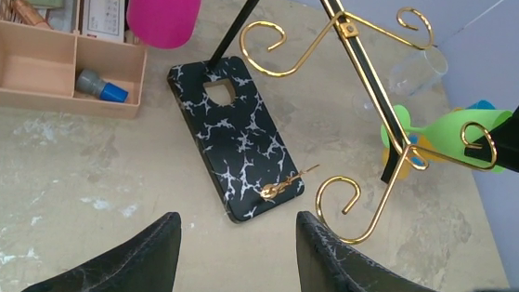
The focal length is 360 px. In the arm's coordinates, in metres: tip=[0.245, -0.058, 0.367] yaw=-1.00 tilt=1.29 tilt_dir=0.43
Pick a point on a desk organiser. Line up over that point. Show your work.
Desk organiser: pixel (13, 64)
Spot straight below the gripper: (121, 286)
Gap right in the image ≈ -0.172 m
Gap up in the image ≈ 0.253 m
Image right, in the arm's axes = (cos(yaw), sin(yaw)) = (cos(-1.00), sin(-1.00)) = (0.540, -0.841)
Image up, in the arm's axes = (-sin(yaw), cos(yaw)) = (0.841, 0.540)
Move = gap right · image right + gap up · image up = -0.172 · (0.540, -0.841) + 0.253 · (0.841, 0.540) = (0.120, 0.281) m
New position = tip + move = (0.245, -0.058) + (0.120, 0.281) = (0.365, 0.223) m
Distance to move = √(0.120² + 0.281²) = 0.306 m
Lined up already (within 0.02 m)? 0.306 ≥ 0.02, so no
